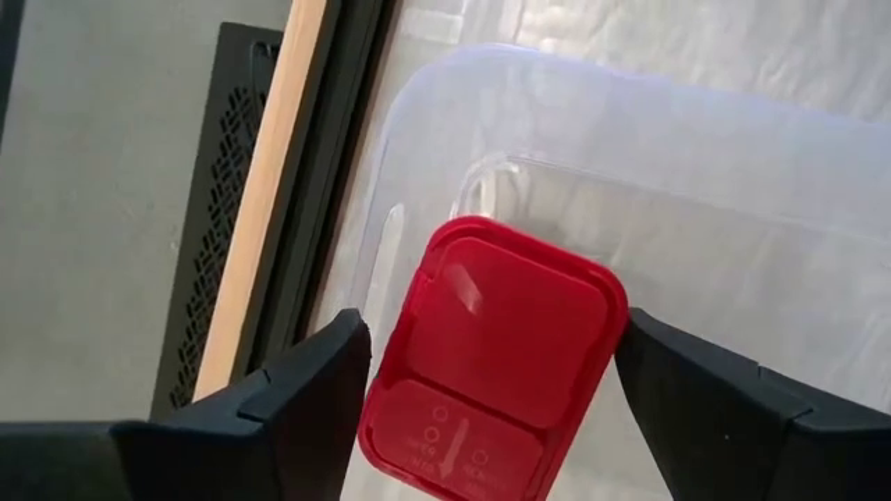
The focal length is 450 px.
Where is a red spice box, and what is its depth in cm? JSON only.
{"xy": [486, 365], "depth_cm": 9.2}
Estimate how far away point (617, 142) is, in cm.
16.4
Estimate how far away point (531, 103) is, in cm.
16.7
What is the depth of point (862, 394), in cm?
15.7
